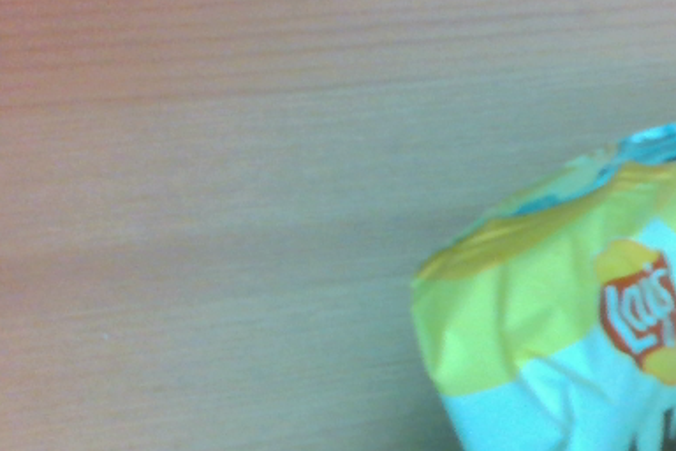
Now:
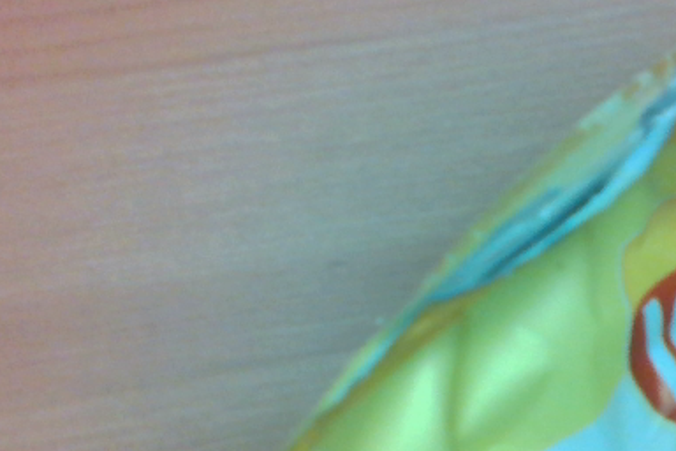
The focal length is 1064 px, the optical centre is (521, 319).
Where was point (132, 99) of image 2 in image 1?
[274, 110]
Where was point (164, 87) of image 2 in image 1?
[294, 103]
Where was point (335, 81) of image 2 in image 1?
[401, 104]
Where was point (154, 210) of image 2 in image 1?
[284, 180]
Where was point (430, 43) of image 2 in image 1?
[462, 83]
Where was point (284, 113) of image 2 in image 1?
[369, 123]
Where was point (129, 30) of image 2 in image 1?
[274, 68]
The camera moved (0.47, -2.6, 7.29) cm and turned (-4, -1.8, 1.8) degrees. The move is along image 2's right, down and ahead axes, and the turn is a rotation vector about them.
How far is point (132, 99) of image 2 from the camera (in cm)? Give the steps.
Same point in image 1: (274, 110)
Lens distortion: small
Without the rotation = (274, 110) rotated by (4, 1.8, -1.8) degrees = (298, 41)
Disparity in x = 298 - 132 = 166 px
Pixels from centre = 298 - 521 = -223 px
Depth = (focal length · move right - pixels from centre · move ahead) / disparity = (1064 · 0.47 - (-223) · 7.29) / 166 = (500.08 - (-1625.67)) / 166 = 2125.75 / 166 = 12.8 cm
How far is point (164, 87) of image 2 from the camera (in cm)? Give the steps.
Same point in image 1: (294, 103)
Lens distortion: small
Without the rotation = (294, 103) rotated by (4, 1.8, -1.8) degrees = (317, 33)
Disparity in x = 317 - 164 = 153 px
Pixels from centre = 317 - 521 = -204 px
Depth = (focal length · move right - pixels from centre · move ahead) / disparity = (1064 · 0.47 - (-204) · 7.29) / 153 = (500.08 - (-1487.16)) / 153 = 1987.24 / 153 = 13.0 cm
